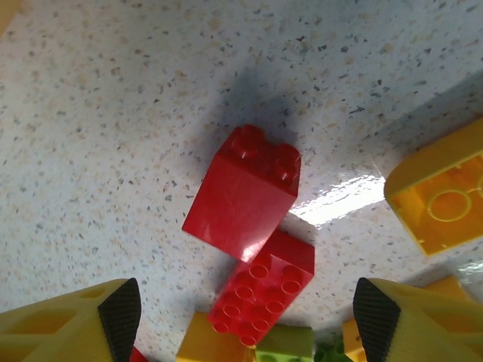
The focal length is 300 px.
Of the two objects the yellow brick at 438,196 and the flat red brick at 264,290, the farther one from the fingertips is the yellow brick.
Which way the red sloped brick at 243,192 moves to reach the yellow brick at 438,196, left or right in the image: right.
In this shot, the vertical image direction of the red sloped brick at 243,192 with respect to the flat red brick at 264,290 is up.
